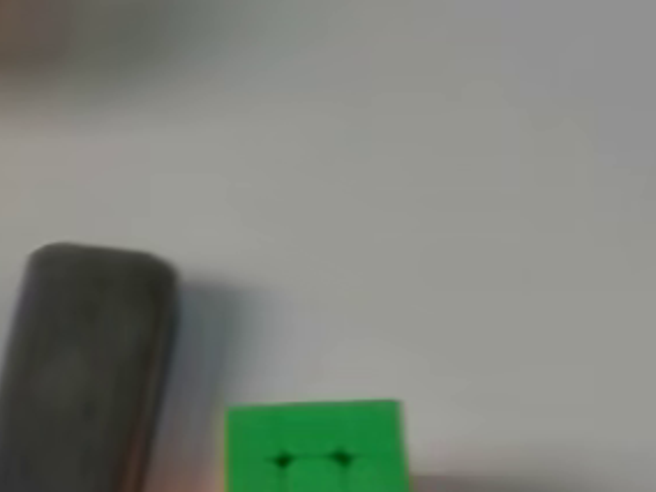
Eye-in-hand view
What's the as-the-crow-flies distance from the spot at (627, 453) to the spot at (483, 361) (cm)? 5.6 centimeters
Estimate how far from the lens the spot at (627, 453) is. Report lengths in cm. 47.7 centimeters
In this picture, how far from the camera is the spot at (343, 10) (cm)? 57.7 centimeters
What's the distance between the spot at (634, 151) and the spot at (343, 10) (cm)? 12.9 centimeters
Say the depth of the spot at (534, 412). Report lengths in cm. 48.4 centimeters
